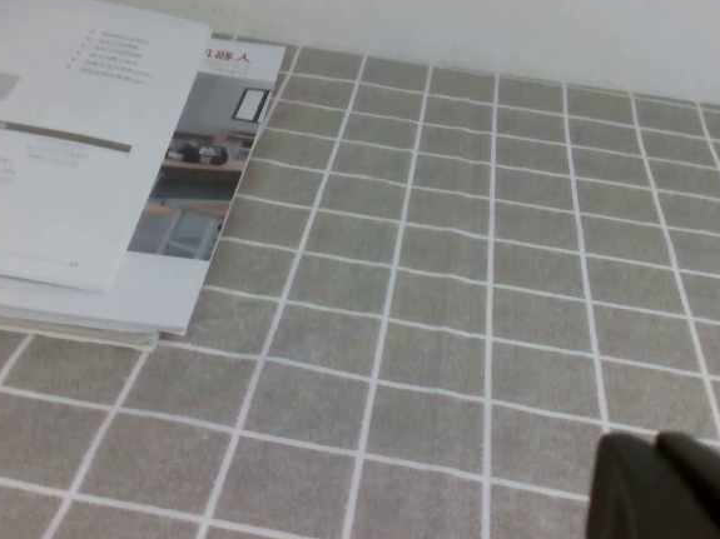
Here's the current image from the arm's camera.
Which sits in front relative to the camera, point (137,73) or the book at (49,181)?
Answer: The book at (49,181)
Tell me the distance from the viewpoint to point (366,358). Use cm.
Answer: 32.8cm
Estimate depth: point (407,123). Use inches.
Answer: 19.2in
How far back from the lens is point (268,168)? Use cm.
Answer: 43.0cm
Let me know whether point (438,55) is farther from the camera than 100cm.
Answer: Nope
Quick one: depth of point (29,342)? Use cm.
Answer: 31.2cm
